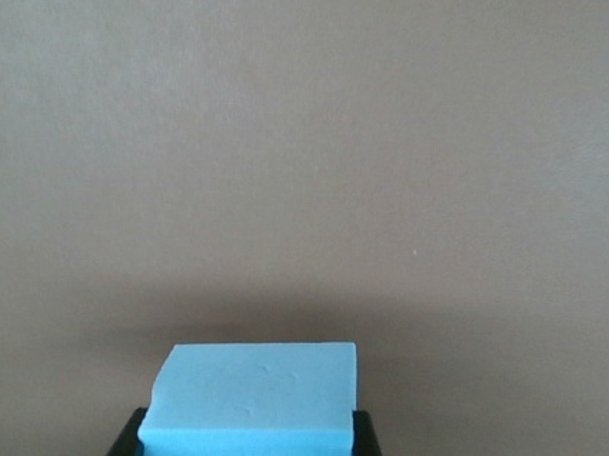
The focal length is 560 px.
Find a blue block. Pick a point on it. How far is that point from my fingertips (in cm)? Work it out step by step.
Where the fingertips would meet: at (251, 438), depth ~ 16.4 cm
Blue block: at (245, 433), depth ~ 13.6 cm
Forward = object depth - fingertip depth = 13.6 - 16.4 = -2.8 cm
Right of the fingertips ~ 0.0 cm
Down from the fingertips ~ -1.2 cm
Distance = sqrt(forward**2 + right**2 + down**2) = sqrt((-2.8)**2 + 0.0**2 + (-1.2)**2) = 3.0 cm
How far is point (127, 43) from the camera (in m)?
0.208
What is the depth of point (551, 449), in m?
0.236
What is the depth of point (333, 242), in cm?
21.9
